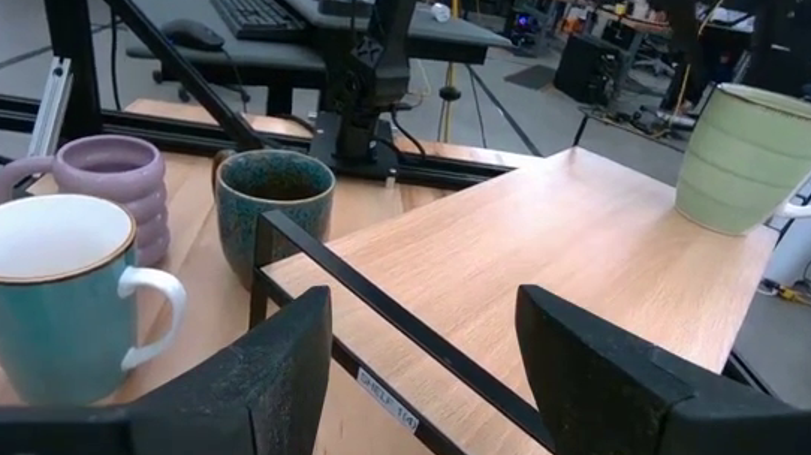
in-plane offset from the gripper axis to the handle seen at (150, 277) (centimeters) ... left by 16, down by 8
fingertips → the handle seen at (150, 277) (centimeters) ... 25
